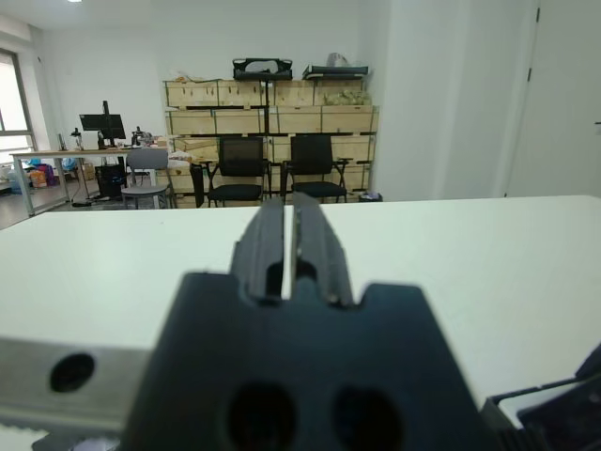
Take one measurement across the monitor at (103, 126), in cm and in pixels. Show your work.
True span ≈ 43.1 cm
Opposite edges: (83, 126), (122, 126)
Span in the image = 122 - 83 = 39 px
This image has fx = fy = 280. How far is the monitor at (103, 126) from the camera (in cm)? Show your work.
Depth = focal length · true span / span in the image = 280 · 43.1 / 39 = 309.4 cm
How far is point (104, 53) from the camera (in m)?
3.721
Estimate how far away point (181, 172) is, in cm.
281.2
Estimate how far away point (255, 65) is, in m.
3.039
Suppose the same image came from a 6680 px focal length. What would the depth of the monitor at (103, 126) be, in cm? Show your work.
Depth = focal length · true span / span in the image = 6680 · 43.1 / 39 = 7382.3 cm
